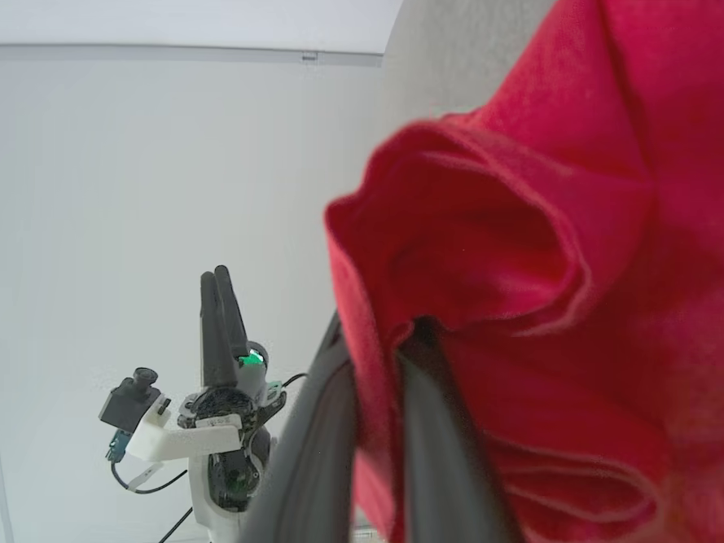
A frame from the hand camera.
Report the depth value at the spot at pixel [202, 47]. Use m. 0.856 metres from the camera.
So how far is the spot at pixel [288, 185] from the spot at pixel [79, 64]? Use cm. Best guess: 47.1 centimetres.
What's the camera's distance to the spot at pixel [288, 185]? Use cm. The camera is 84.3 centimetres from the spot at pixel [288, 185].
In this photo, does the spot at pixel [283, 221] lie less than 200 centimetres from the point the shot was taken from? Yes
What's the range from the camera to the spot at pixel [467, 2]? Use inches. 10.8 inches or so.
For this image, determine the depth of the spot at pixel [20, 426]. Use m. 0.868 metres.
